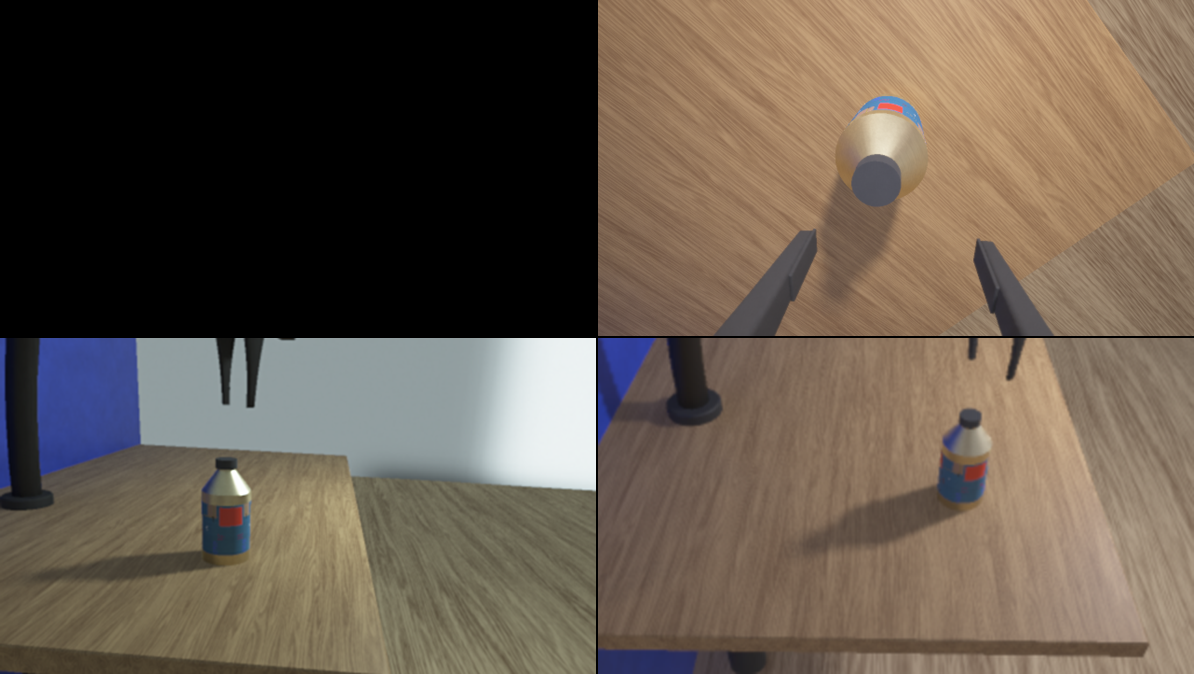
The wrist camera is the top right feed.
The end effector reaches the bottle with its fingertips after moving 11 millimeters left, 9 millimeters up and 92 millimeters forward.
